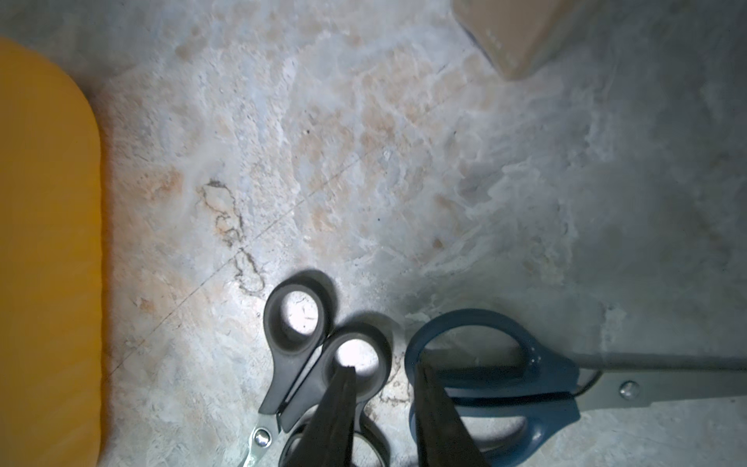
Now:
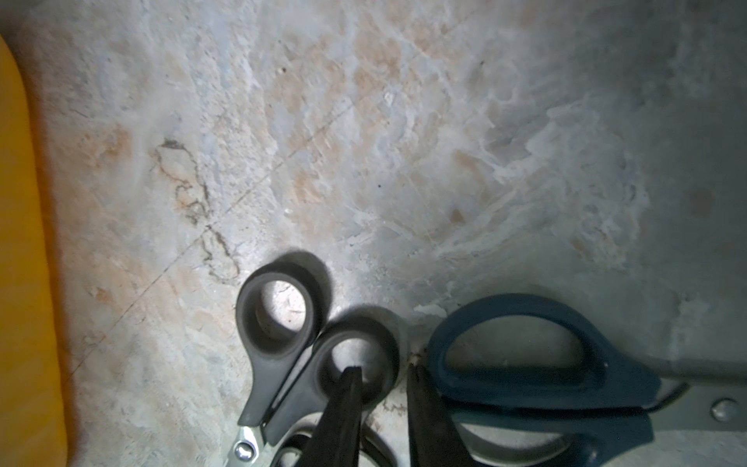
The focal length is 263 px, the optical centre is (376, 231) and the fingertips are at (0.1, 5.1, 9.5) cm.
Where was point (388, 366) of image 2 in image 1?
[382, 363]
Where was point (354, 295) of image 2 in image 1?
[357, 305]
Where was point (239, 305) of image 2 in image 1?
[266, 310]
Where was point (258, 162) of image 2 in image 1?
[285, 199]
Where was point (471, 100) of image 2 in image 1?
[447, 158]
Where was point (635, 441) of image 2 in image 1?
[567, 420]
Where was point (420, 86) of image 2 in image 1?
[410, 147]
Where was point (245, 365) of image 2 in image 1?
[264, 364]
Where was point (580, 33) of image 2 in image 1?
[523, 115]
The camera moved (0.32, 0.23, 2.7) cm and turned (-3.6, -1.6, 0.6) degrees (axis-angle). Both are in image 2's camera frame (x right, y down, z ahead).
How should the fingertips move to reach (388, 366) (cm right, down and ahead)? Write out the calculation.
Match in image 1: (382, 363)
Lens distortion: small
With the camera's turn undone = (382, 363) rotated by (3.6, 1.6, -0.6) degrees = (390, 343)
Parallax in y = 343 − 366 = -23 px
Pixels from centre = 343 − 231 = 112 px
Depth = (focal length × move down − pixels from centre × move ahead) / parallax = (263 × 0.23 − 112 × 2.7) / (-23) = (60.49 − 302.4) / (-23) = -241.91 / (-23) = 10.5 cm
Right of the camera ≈ 0.5 cm
Down from the camera ≈ 5.1 cm
From the fingertips = (right, down, depth) − fingertips = (0.5, 5.1, 10.5) − (0.1, 5.1, 9.5) = (0.4, 0.0, 1.0) cm
Is that point where the fingertips would close? maybe
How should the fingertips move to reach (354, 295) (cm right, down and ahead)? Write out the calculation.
Match in image 1: (357, 305)
Lens distortion: small
With the camera's turn undone = (357, 305) rotated by (3.6, 1.6, -0.6) degrees = (365, 288)
Parallax in x = 365 − 354 = 11 px
Pixels from centre = 365 − 376 = -11 px
Depth = (focal length × move right − pixels from centre × move ahead) / parallax = (263 × 0.32 − (-11) × 2.7) / 11 = (84.16 − (-29.7)) / 11 = 113.86 / 11 = 10.4 cm
Right of the camera = (x − centre x) × depth / focal length = (354 − 376) × 10.4 / 263 = -0.9 cm
Down from the camera = (y − centre y) × depth / focal length = (295 − 231) × 10.4 / 263 = 2.5 cm
From the fingertips = (right, down, depth) − fingertips = (-0.9, 2.5, 10.4) − (0.1, 5.1, 9.5) = (-1.0, -2.6, 0.9) cm
Is that point where the fingertips would close? no
